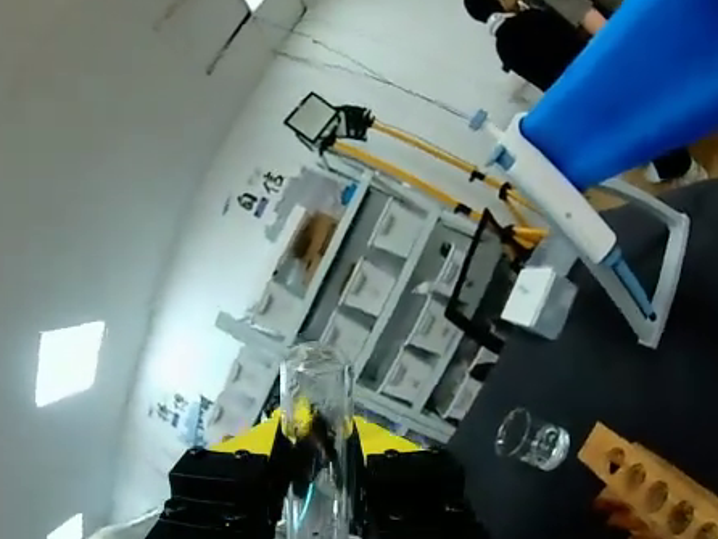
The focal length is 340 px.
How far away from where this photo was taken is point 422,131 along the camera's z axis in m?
2.35

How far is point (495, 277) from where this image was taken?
1121mm

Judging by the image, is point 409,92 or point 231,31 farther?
point 409,92

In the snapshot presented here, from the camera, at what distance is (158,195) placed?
6.587ft

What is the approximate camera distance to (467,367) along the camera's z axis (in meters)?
1.97

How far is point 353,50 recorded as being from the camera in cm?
240.1

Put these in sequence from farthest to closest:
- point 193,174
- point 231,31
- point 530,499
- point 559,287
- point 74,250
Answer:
point 193,174, point 231,31, point 74,250, point 559,287, point 530,499

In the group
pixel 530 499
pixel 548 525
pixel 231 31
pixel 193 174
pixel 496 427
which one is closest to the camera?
pixel 548 525

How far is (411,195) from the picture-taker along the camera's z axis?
6.671 ft

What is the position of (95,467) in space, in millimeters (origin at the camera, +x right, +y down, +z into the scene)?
(-2586, 1953, 2186)

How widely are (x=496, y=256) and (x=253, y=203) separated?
6.146 ft

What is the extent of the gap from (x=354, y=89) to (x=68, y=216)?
216.1 cm

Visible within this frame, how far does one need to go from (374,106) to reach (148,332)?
102.95 inches

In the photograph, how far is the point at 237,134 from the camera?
2451 millimetres

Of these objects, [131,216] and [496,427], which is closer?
[496,427]

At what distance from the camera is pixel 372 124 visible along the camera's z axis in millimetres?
1939

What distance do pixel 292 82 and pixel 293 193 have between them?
972mm

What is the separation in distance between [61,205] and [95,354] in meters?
1.24

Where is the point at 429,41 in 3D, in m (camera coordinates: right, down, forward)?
(0.644, -1.927, 2.358)

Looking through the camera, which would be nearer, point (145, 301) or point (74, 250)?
point (74, 250)

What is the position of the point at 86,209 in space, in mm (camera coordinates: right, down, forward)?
(-1487, -372, 1418)

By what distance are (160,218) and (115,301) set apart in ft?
2.30

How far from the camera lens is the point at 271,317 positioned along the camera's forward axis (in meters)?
1.88
